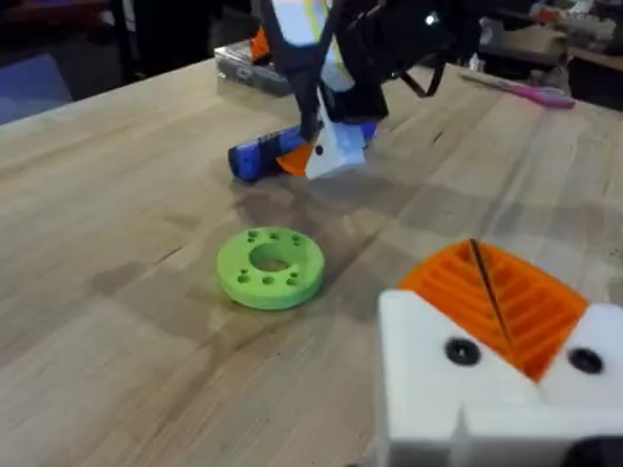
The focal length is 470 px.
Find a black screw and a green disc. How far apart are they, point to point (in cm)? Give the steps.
Black screw: at (462, 348), depth ≈ 11.5 cm
Green disc: at (270, 260), depth ≈ 41.8 cm
Difference across the image ≈ 10.3 cm
Depth difference = 41.8 - 11.5 = 30.3 cm
Straight-line distance = √(difference across the image² + depth difference²) = √(10.3² + 30.3²) = 32.0 cm
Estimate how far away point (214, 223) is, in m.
0.456
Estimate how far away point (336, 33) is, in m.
0.419
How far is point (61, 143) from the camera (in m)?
0.536
